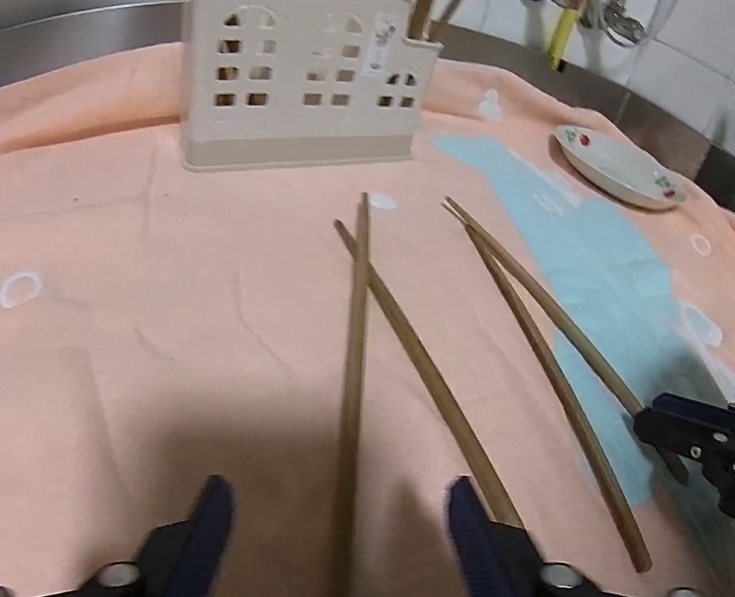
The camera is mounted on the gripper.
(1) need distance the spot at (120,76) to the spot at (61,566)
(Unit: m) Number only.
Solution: 0.376
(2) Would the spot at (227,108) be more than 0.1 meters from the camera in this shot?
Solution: yes
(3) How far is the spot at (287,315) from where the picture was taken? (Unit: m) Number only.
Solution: 0.209
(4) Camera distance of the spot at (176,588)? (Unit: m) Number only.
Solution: 0.062
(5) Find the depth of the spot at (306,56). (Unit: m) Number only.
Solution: 0.281
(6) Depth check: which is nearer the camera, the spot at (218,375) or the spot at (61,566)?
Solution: spot at (61,566)
